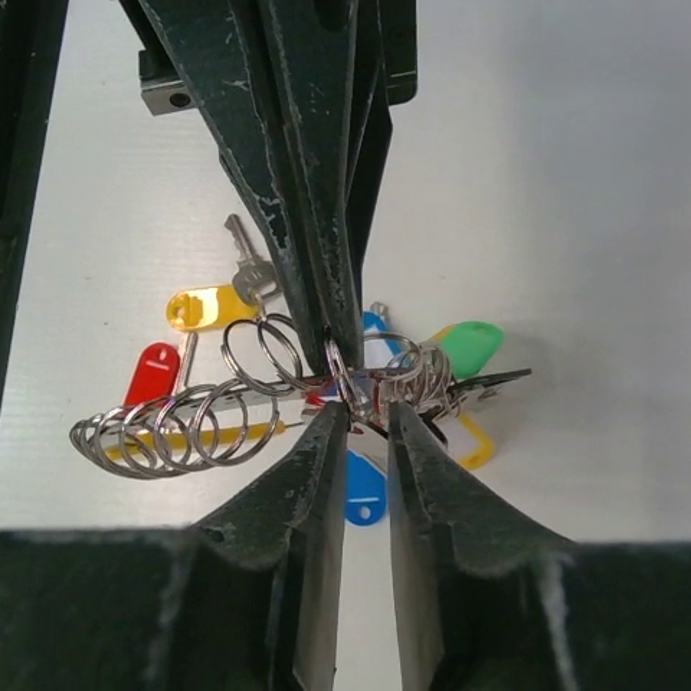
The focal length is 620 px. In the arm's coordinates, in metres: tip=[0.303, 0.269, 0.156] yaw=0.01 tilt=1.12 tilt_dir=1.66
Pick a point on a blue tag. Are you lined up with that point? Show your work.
Blue tag: at (366, 481)
Going straight down, the gripper lands at: (417, 449)
Gap right in the picture ≈ -0.024 m
Gap up in the picture ≈ -0.015 m
Picture right, in the arm's axes = (cos(yaw), sin(yaw)) = (cos(0.01), sin(0.01)) = (1.000, 0.010)
Picture up, in the arm's axes = (-sin(yaw), cos(yaw)) = (-0.010, 1.000)
Move = gap right × picture right + gap up × picture up = -0.024 × (1.000, 0.010) + (-0.015) × (-0.010, 1.000) = (-0.024, -0.015) m
New position = tip + move = (0.303, 0.269) + (-0.024, -0.015) = (0.279, 0.254) m
Distance to move = √((-0.024)² + (-0.015)²) = 0.028 m
Lined up (within 0.02 m)? 0.028 ≥ 0.02, so no
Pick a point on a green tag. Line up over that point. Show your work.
Green tag: at (472, 339)
Going straight down, the gripper lands at: (417, 449)
Gap right in the picture ≈ 0.028 m
Gap up in the picture ≈ 0.051 m
Picture right, in the arm's axes = (cos(yaw), sin(yaw)) = (cos(0.01), sin(0.01)) = (1.000, 0.010)
Picture up, in the arm's axes = (-sin(yaw), cos(yaw)) = (-0.010, 1.000)
Move = gap right × picture right + gap up × picture up = 0.028 × (1.000, 0.010) + 0.051 × (-0.010, 1.000) = (0.027, 0.051) m
New position = tip + move = (0.303, 0.269) + (0.027, 0.051) = (0.330, 0.320) m
Distance to move = √(0.027² + 0.051²) = 0.058 m
Lined up to begin with (within 0.02 m)? 0.058 ≥ 0.02, so no
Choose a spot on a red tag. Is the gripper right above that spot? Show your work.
Red tag: at (154, 377)
Going straight down, the gripper lands at: (417, 449)
Gap right in the picture ≈ -0.133 m
Gap up in the picture ≈ 0.037 m
Picture right, in the arm's axes = (cos(yaw), sin(yaw)) = (cos(0.01), sin(0.01)) = (1.000, 0.010)
Picture up, in the arm's axes = (-sin(yaw), cos(yaw)) = (-0.010, 1.000)
Move = gap right × picture right + gap up × picture up = -0.133 × (1.000, 0.010) + 0.037 × (-0.010, 1.000) = (-0.133, 0.036) m
New position = tip + move = (0.303, 0.269) + (-0.133, 0.036) = (0.170, 0.305) m
Distance to move = √((-0.133)² + 0.036²) = 0.138 m
Lined up (within 0.02 m)? 0.138 ≥ 0.02, so no
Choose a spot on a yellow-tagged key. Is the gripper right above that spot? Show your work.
Yellow-tagged key: at (205, 308)
Going straight down, the gripper lands at: (417, 449)
Gap right in the picture ≈ -0.107 m
Gap up in the picture ≈ 0.072 m
Picture right, in the arm's axes = (cos(yaw), sin(yaw)) = (cos(0.01), sin(0.01)) = (1.000, 0.010)
Picture up, in the arm's axes = (-sin(yaw), cos(yaw)) = (-0.010, 1.000)
Move = gap right × picture right + gap up × picture up = -0.107 × (1.000, 0.010) + 0.072 × (-0.010, 1.000) = (-0.108, 0.071) m
New position = tip + move = (0.303, 0.269) + (-0.108, 0.071) = (0.195, 0.340) m
Distance to move = √((-0.108)² + 0.071²) = 0.129 m
Lined up (within 0.02 m)? 0.129 ≥ 0.02, so no
